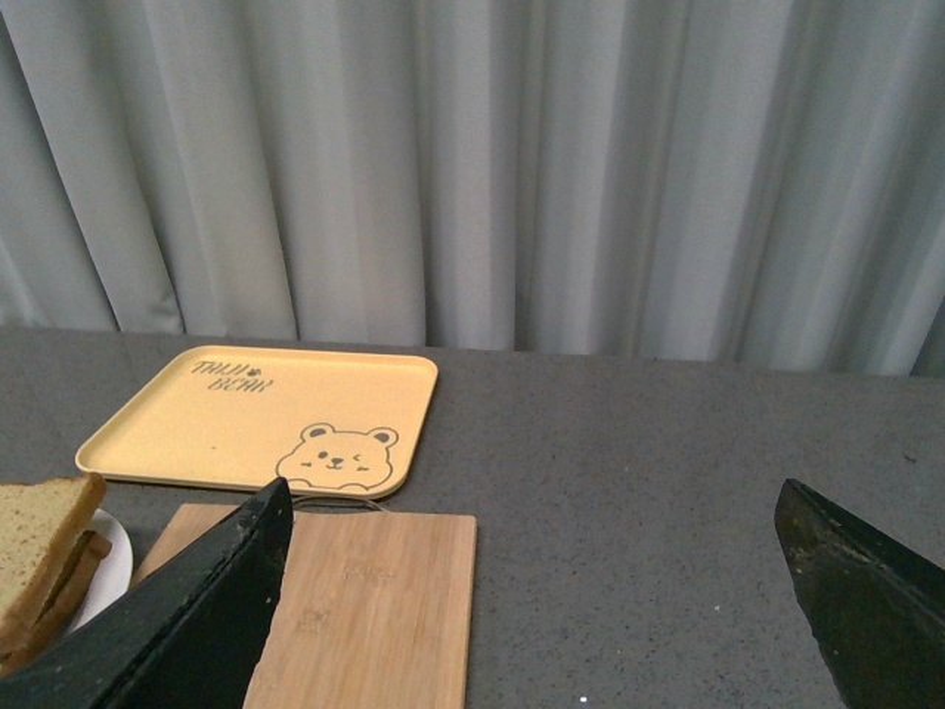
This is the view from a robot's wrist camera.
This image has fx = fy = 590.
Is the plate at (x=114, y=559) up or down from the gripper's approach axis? Down
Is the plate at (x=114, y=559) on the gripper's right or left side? Left
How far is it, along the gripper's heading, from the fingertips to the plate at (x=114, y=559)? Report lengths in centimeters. 21.0 cm
